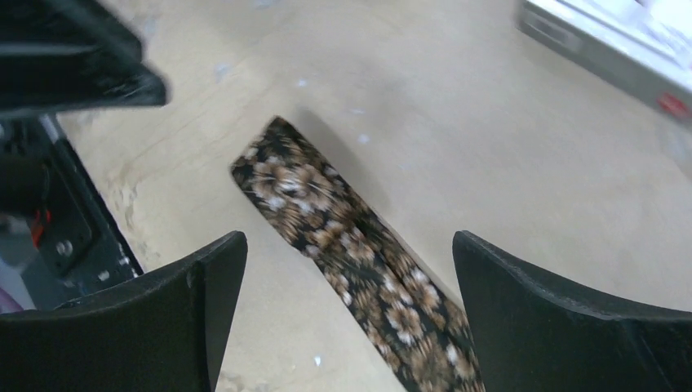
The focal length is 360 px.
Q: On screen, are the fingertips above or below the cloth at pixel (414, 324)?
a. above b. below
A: a
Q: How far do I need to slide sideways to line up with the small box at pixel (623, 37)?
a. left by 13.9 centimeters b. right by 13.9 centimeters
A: b
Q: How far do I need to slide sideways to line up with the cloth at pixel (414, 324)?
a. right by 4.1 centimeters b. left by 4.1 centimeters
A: a
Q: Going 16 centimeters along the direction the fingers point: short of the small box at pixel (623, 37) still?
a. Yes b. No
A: b
